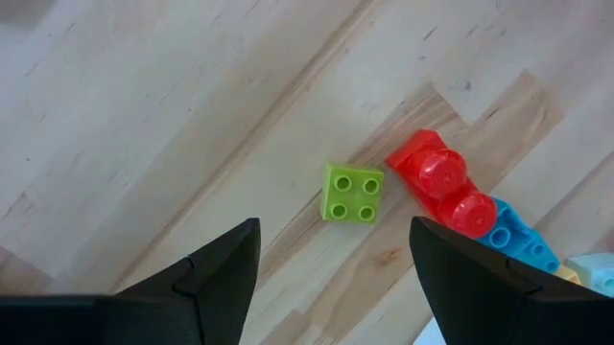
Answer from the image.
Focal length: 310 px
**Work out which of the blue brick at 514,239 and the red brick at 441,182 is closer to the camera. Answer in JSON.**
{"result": "red brick"}

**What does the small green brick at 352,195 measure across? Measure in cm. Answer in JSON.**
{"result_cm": 3.4}

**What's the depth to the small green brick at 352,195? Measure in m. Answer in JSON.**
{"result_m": 0.179}

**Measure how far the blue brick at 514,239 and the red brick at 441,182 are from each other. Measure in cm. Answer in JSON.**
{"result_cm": 7.4}

